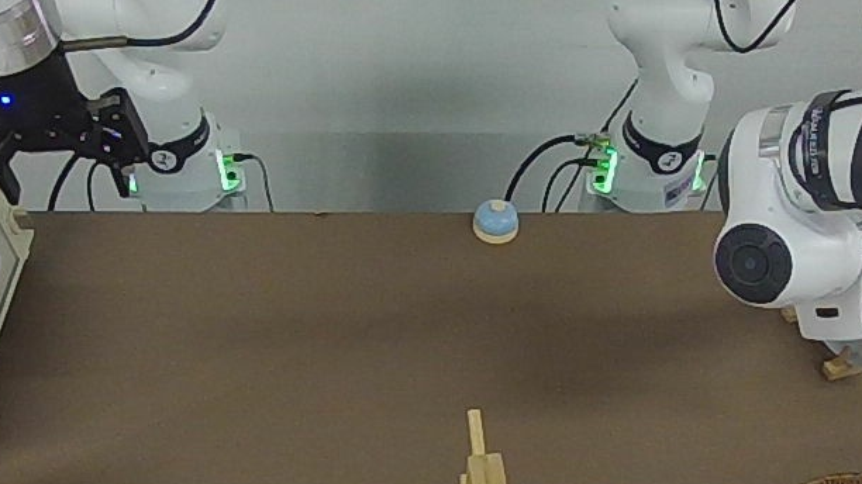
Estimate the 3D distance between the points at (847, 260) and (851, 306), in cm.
6.7
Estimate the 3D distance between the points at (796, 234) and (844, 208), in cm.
5.1
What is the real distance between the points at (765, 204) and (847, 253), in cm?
10.5
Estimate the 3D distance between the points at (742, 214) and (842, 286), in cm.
13.8
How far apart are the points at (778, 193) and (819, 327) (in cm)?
18.3
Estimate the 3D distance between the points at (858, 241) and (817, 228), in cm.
7.0
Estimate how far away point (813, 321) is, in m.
0.859
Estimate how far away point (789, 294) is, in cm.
73.7
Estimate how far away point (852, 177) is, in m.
0.700
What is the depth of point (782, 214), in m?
0.734
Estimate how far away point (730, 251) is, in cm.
74.9
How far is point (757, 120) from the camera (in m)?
0.767
